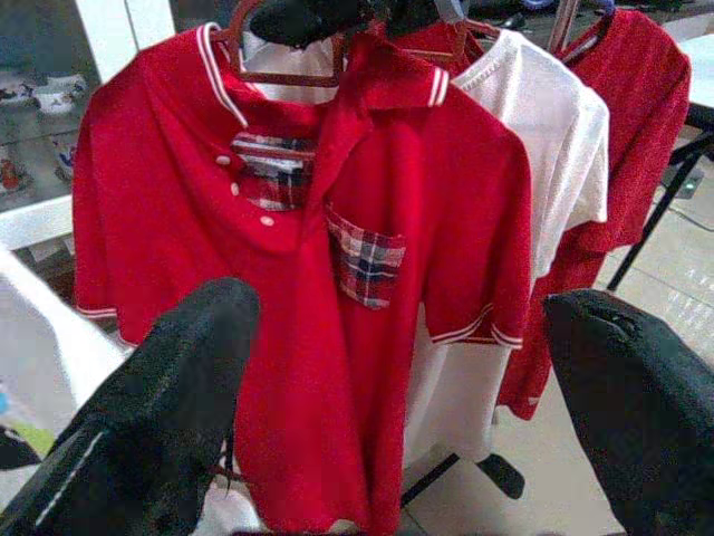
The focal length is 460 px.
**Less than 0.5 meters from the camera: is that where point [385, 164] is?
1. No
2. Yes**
2. Yes

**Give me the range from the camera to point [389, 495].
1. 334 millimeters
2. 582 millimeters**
2. 582 millimeters

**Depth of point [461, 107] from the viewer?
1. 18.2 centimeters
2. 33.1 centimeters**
2. 33.1 centimeters

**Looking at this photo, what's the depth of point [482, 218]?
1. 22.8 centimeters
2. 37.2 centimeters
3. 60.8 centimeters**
2. 37.2 centimeters

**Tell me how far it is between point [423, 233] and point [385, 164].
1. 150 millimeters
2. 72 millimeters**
2. 72 millimeters

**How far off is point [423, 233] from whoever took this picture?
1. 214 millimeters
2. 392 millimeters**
2. 392 millimeters

